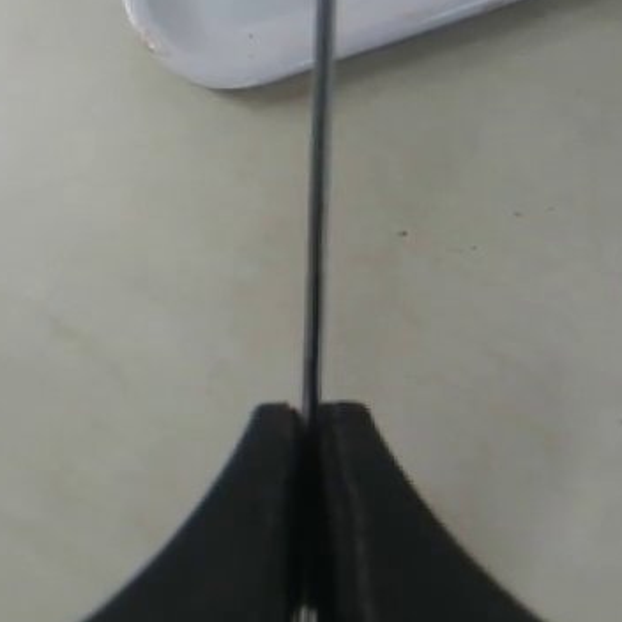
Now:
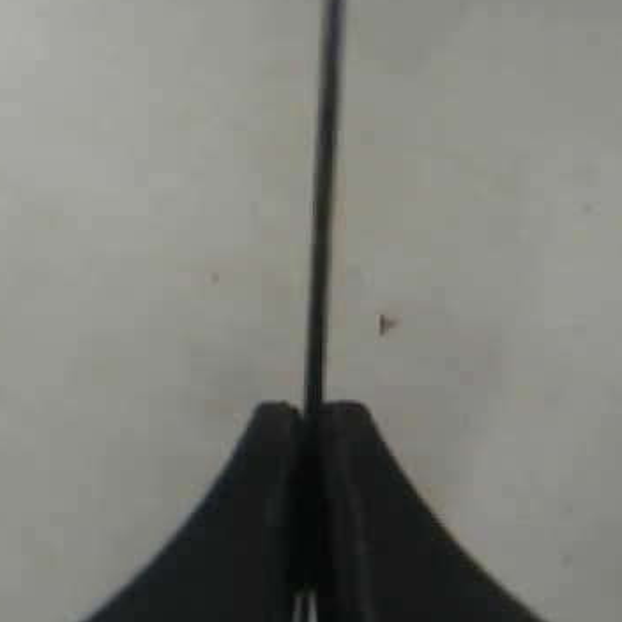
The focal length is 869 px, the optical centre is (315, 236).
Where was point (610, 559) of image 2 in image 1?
out of view
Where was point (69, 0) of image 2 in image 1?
[158, 173]
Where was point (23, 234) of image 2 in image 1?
[93, 382]
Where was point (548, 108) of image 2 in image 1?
[594, 319]
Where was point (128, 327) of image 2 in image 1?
[179, 482]
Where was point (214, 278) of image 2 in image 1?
hidden
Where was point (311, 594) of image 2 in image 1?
on the gripper
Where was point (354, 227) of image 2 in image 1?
[401, 410]
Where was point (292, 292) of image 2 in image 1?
hidden
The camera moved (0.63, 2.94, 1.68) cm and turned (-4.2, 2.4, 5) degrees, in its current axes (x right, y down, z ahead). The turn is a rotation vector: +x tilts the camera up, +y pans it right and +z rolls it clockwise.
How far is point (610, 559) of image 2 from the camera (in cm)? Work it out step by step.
Match in image 1: out of view, so can't triangulate
Estimated depth ≈ 20.8 cm
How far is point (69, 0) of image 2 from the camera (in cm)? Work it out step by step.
Match in image 1: (158, 173)
Lens distortion: small
With the camera's turn undone = (158, 173) rotated by (4.2, -2.4, -5) degrees = (111, 124)
Parallax in y = 124 − 0 = 124 px
Pixels from centre = 124 − 236 = -112 px
Depth = (focal length × move down − pixels from centre × move ahead) ÷ parallax = (869 × 2.94 − (-112) × 1.68) ÷ 124 = (2554.86 − (-188.16)) ÷ 124 = 2743.02 ÷ 124 = 22.1 cm
